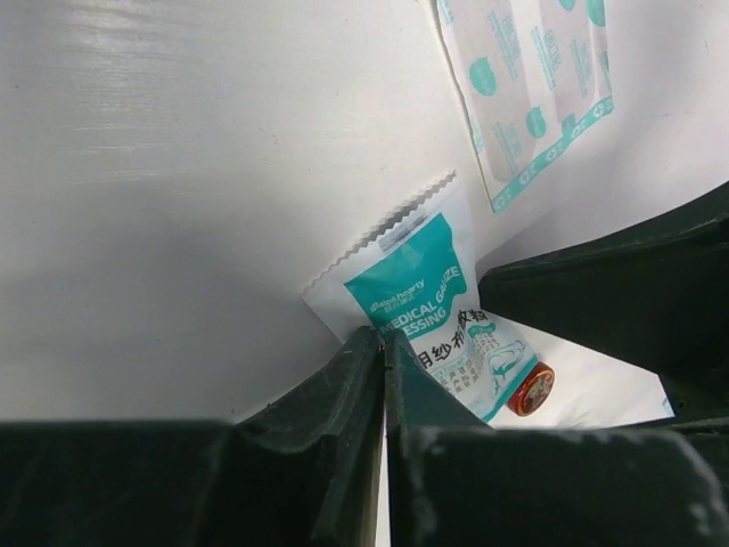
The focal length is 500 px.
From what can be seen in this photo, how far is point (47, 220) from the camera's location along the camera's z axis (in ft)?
0.310

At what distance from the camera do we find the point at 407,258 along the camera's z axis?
143 millimetres

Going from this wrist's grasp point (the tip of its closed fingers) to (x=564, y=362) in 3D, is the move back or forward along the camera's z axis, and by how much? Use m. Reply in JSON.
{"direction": "forward", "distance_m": 0.085}

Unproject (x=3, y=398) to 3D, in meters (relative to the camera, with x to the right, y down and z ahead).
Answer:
(-0.071, 0.025, 0.102)

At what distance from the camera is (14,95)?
3.36 inches

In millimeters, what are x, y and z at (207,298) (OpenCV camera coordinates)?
(-36, 6, 118)

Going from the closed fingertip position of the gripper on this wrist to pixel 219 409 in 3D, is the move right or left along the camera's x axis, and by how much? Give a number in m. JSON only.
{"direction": "left", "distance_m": 0.044}

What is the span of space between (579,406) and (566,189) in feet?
0.459

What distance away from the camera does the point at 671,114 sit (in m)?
0.206

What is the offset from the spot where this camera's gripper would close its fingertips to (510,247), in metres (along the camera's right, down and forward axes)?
(0.047, -0.027, 0.027)

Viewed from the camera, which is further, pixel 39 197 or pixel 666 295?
pixel 666 295

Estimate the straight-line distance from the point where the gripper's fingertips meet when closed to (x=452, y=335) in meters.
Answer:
0.029

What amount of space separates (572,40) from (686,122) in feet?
0.335

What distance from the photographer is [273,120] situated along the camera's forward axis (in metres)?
0.111

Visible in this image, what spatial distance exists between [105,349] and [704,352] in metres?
0.179

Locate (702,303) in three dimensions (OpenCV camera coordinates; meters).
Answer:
(0.110, 0.010, 0.152)

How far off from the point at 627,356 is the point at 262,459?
0.165 metres

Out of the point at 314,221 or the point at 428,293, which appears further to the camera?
the point at 428,293

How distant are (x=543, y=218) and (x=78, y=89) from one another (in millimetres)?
149

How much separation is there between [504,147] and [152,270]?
0.355ft

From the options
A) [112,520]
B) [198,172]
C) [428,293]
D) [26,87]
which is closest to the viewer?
[112,520]

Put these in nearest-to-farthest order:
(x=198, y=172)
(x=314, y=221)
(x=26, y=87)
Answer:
(x=26, y=87) → (x=198, y=172) → (x=314, y=221)

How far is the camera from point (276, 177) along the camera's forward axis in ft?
0.381

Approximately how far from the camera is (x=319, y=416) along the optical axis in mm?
82

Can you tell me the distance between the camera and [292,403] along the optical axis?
0.088 meters

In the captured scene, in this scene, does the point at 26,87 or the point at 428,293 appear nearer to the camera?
the point at 26,87

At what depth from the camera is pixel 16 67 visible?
0.276ft
